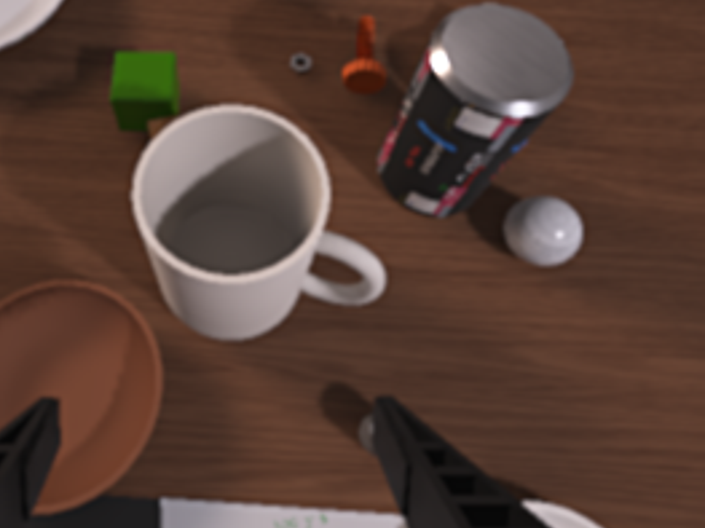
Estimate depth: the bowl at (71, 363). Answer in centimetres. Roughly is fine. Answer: 31 cm.
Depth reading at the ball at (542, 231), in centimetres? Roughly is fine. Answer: 35 cm.
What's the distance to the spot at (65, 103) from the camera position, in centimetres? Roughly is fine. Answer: 36 cm.
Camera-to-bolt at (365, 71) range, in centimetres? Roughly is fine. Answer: 38 cm.
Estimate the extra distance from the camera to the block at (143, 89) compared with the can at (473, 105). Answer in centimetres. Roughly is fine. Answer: 6 cm.
